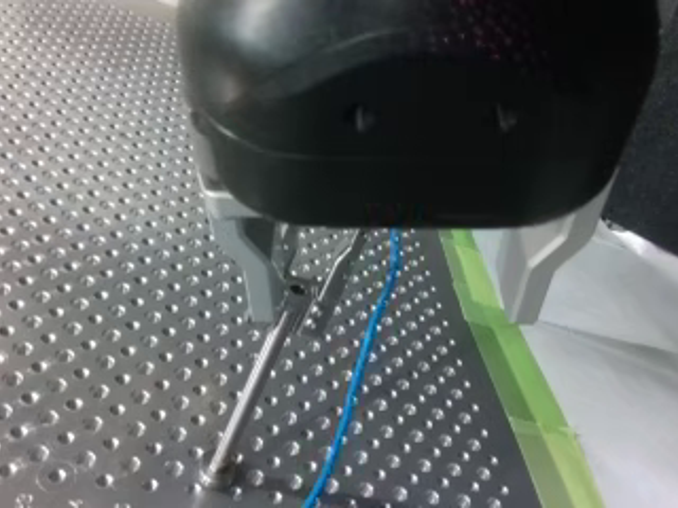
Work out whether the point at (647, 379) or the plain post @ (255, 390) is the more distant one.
point at (647, 379)
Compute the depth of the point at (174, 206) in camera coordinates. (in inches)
18.6
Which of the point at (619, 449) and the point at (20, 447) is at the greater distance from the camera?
point at (619, 449)
